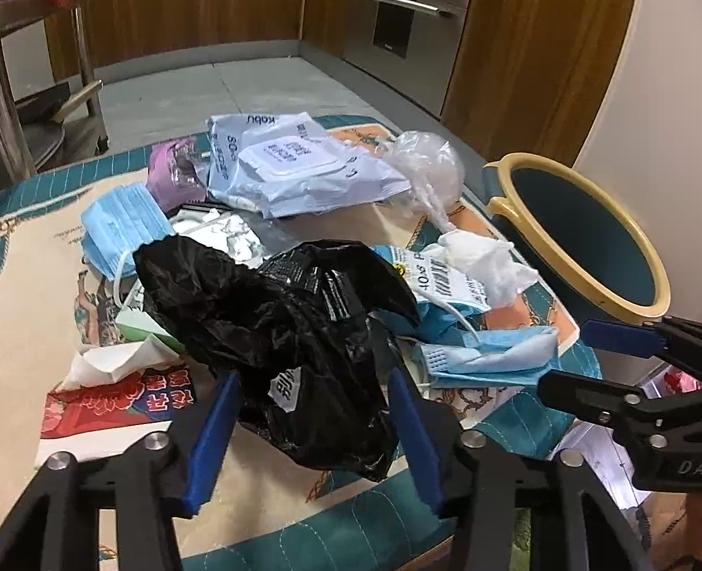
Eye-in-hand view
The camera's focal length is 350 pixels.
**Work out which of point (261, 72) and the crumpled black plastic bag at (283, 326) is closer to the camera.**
The crumpled black plastic bag at (283, 326)

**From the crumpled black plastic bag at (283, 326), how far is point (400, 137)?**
Approx. 8.6in

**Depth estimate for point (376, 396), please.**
Approx. 4.5in

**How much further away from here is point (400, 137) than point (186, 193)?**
Approx. 1.5in

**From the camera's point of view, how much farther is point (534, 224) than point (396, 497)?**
Approx. 4.9in

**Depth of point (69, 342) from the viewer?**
Approx. 6.5in

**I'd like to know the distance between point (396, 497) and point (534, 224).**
Approx. 9.6in

